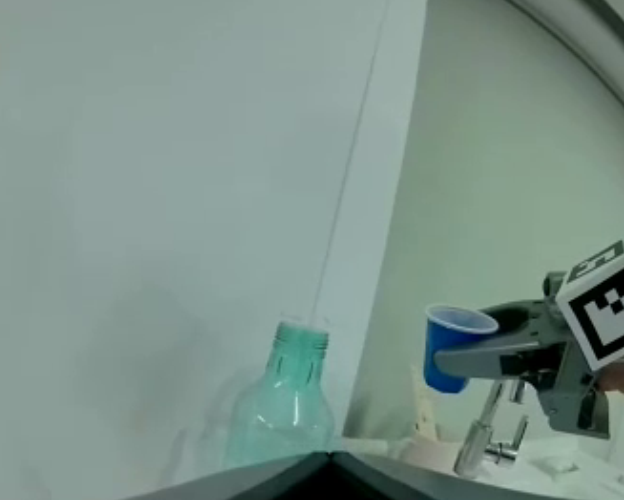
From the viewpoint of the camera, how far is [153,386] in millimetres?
387

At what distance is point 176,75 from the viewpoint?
47.6cm

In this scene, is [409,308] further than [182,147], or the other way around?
[409,308]

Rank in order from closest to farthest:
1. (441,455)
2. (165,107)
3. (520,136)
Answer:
1. (441,455)
2. (165,107)
3. (520,136)

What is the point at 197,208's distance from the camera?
44.4 centimetres

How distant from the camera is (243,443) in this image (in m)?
0.27

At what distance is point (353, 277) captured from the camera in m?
0.47

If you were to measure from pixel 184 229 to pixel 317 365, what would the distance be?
0.29 m

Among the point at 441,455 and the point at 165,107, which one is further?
the point at 165,107

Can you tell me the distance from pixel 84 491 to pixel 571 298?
73.6cm

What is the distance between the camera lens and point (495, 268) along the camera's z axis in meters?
0.71

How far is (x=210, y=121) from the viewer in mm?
471

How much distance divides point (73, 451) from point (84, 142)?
533mm

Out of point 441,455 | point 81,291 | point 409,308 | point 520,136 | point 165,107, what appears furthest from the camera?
point 520,136

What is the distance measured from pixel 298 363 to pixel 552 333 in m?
0.25

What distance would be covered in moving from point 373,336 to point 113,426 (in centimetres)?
53.8

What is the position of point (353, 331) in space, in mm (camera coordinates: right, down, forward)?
(69, 132, 453)

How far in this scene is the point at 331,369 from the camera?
1.431 feet

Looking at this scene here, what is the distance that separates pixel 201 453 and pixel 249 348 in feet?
0.57

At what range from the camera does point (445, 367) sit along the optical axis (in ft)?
0.76

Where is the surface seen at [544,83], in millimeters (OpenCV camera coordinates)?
(896, -717, 913)

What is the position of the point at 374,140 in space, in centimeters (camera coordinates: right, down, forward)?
(11.0, -20.0, 51.3)

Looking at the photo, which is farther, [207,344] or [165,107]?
[165,107]
